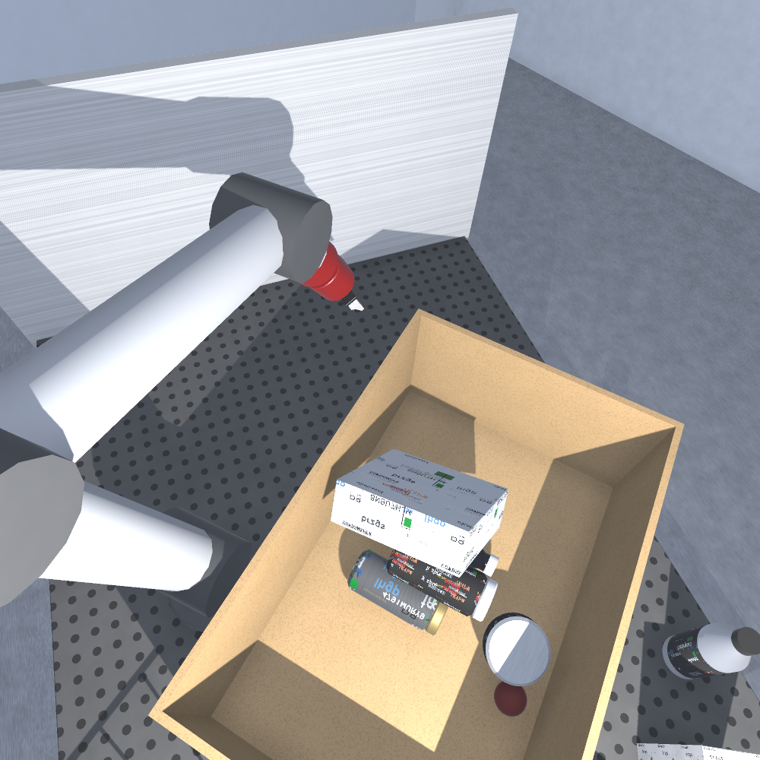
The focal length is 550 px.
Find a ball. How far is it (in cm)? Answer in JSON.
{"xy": [510, 699], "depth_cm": 71.7}
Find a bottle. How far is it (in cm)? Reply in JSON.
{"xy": [710, 650], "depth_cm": 68.8}
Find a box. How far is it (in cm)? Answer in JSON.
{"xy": [420, 509], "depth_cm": 66.6}
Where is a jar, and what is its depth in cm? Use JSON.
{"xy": [394, 593], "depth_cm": 76.5}
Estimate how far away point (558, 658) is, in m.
0.770
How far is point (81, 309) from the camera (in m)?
1.029
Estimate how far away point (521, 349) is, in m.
1.077
